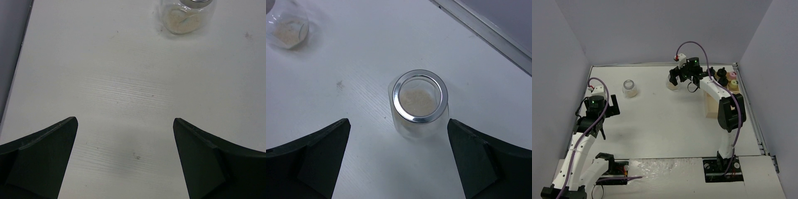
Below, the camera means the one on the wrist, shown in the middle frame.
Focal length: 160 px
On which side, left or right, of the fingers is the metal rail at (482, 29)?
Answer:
right
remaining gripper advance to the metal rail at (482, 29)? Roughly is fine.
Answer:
25 cm
